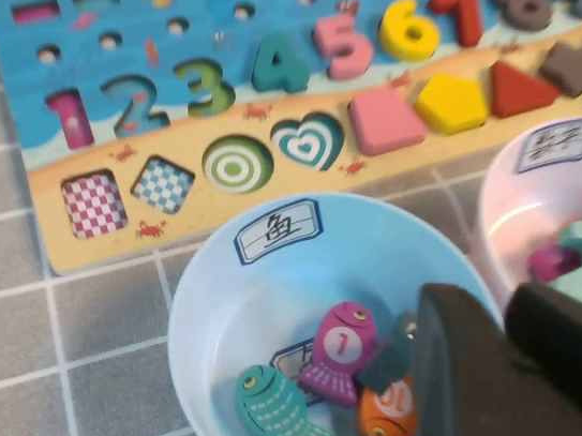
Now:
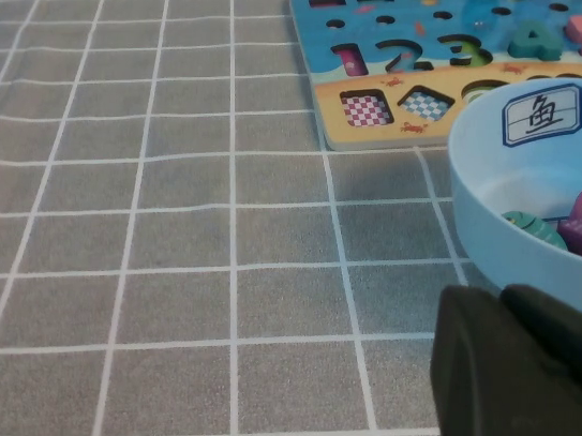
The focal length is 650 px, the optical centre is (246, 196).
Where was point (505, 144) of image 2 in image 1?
[243, 263]
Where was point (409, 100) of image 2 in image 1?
[146, 175]
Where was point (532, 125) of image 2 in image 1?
[269, 240]
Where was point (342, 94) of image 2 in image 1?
[64, 182]
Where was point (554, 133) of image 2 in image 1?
[294, 240]
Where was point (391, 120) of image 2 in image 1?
[125, 218]
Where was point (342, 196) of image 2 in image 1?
[73, 353]
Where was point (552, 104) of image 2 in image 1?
[287, 218]
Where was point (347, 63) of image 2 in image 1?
[68, 124]
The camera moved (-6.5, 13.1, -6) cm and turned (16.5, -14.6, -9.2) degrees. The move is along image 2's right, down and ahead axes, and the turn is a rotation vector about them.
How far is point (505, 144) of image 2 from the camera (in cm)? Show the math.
In image 1: (243, 263)
Lens distortion: small
Corrected for the turn = (243, 263) rotated by (-16.5, 14.6, 9.2) degrees = (391, 482)
Parallax in y = 482 − 144 = 338 px
Pixels from centre = 482 − 196 = 286 px
Depth = (focal length × move down − pixels from centre × move ahead) ÷ parallax = (650 × 13.1 − 286 × (-6)) ÷ 338 = (8515 − (-1716)) ÷ 338 = 10231 ÷ 338 = 30.3 cm
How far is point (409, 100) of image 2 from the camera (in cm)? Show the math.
In image 1: (146, 175)
Lens distortion: small
Corrected for the turn = (146, 175) rotated by (-16.5, 14.6, 9.2) degrees = (302, 363)
Parallax in y = 363 − 100 = 263 px
Pixels from centre = 363 − 196 = 167 px
Depth = (focal length × move down − pixels from centre × move ahead) ÷ parallax = (650 × 13.1 − 167 × (-6)) ÷ 263 = (8515 − (-1002)) ÷ 263 = 9517 ÷ 263 = 36.2 cm
